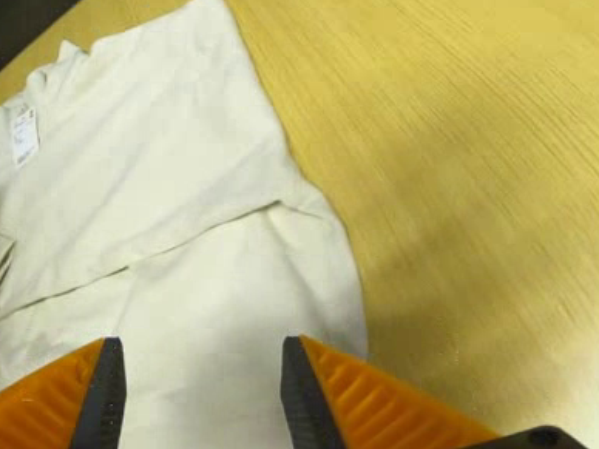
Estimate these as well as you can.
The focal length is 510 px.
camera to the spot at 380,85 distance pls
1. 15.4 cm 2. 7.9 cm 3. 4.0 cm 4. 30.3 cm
4.
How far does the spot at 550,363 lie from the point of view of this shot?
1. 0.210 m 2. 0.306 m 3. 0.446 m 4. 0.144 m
1.
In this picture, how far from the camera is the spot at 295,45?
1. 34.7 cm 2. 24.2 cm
1.
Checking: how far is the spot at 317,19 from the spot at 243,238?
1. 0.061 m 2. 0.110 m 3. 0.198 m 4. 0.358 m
3.
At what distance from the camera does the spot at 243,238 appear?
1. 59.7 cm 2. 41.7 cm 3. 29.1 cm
3.
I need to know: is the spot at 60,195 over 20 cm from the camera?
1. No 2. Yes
2.
